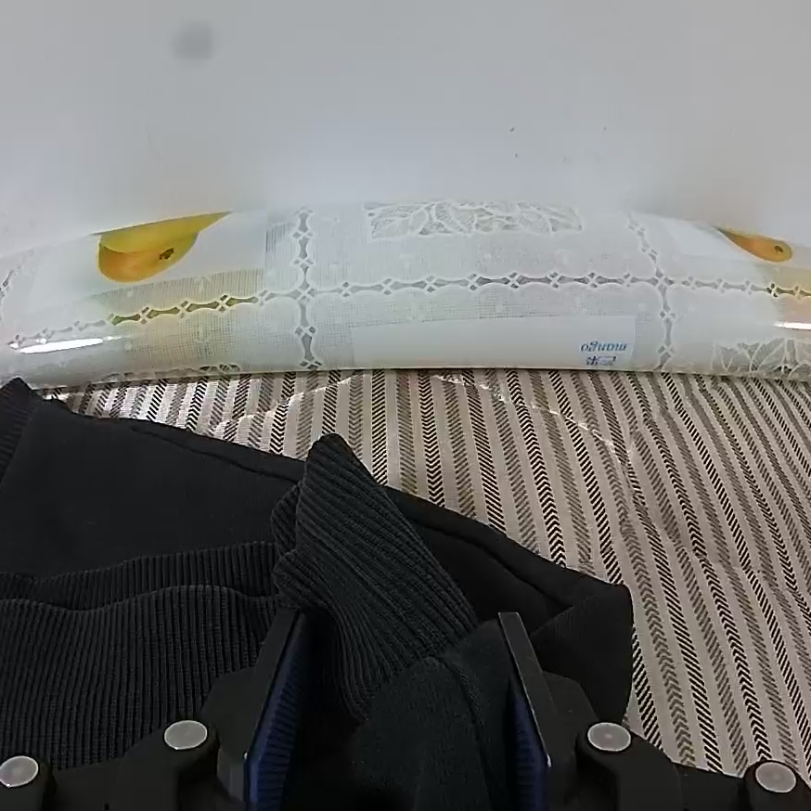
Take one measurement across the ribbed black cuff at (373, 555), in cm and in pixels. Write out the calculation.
Real span ≈ 2.8 cm
Edges: (305, 605), (412, 527)
Span in pixels = √((412 - 305)² + (605 - 527)²) = 132 px
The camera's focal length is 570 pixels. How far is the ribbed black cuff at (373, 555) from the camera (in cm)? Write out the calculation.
Distance = focal length × real span / span in pixels = 570 × 2.8 / 132 = 12.1 cm
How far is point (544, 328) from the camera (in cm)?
18.8
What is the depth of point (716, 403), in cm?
19.8
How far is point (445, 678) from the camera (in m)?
0.099
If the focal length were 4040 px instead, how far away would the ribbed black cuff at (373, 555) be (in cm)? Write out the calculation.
Distance = focal length × real span / span in pixels = 4040 × 2.8 / 132 = 85.7 cm
